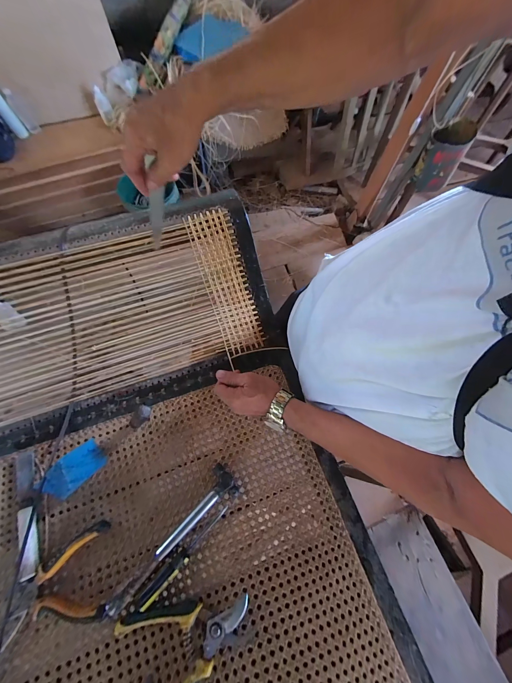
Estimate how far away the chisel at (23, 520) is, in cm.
41.0
